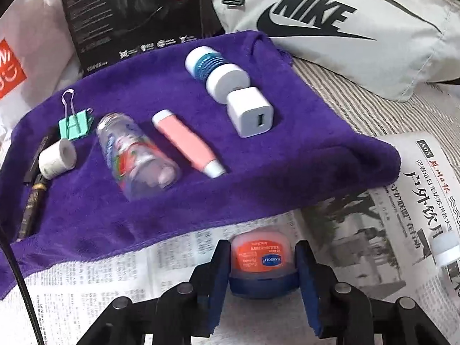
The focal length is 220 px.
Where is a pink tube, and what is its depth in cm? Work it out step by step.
Location: (189, 143)
Edge pixels: (180, 152), (198, 136)
Size in the image = sqrt((198 - 180)^2 + (152 - 136)^2) = 24 px
True size ≈ 1.7 cm
Distance = focal length * true size / size in the image = 220 * 1.7 / 24 = 15.6 cm
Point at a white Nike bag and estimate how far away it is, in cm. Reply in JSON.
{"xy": [356, 21], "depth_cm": 16.8}
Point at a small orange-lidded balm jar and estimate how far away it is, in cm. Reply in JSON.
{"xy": [261, 259], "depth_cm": 10.5}
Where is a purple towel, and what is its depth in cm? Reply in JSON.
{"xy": [230, 193], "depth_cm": 10.9}
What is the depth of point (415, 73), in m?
0.181
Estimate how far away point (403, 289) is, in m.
0.114
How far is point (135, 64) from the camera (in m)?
0.191
